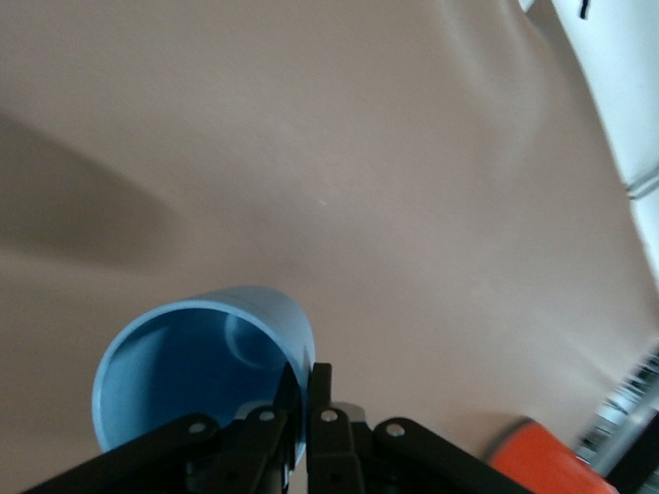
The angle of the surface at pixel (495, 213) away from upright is 90 deg.
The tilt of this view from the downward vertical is 40 deg.
